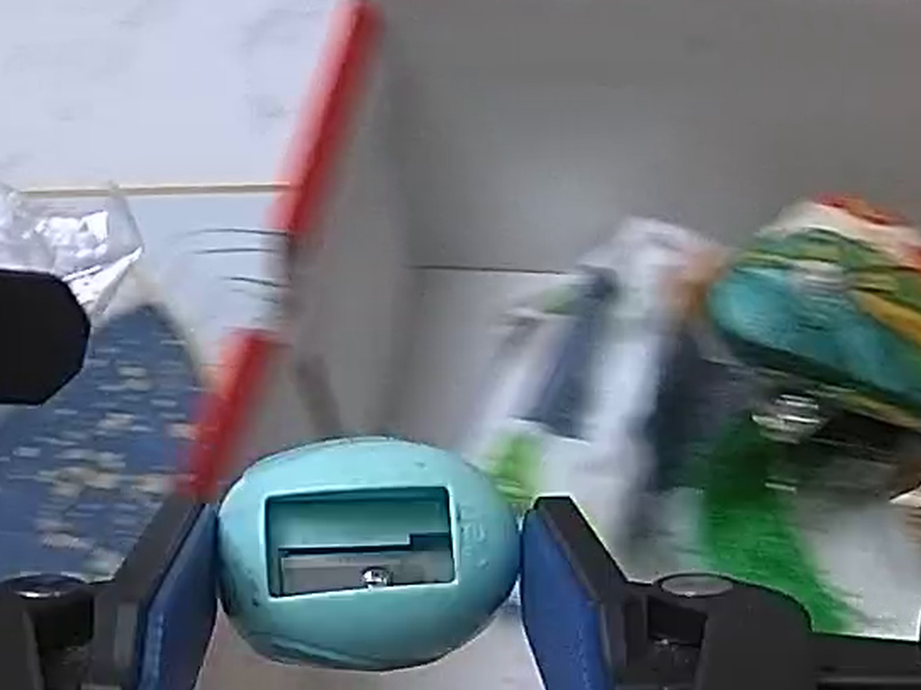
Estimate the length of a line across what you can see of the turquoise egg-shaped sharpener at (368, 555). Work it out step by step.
Real size ≈ 2.7 cm
Endpoints: (368, 438), (368, 670)
Apparent size = 670 - 438 = 232 px
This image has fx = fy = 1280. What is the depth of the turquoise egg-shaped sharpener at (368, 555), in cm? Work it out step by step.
Depth = focal length · real size / apparent size = 1280 · 2.7 / 232 = 14.9 cm
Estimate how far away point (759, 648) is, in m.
0.086
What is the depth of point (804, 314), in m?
0.286
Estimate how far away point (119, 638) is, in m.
0.096
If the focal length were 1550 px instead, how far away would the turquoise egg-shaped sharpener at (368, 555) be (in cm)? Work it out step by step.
Depth = focal length · real size / apparent size = 1550 · 2.7 / 232 = 18.0 cm
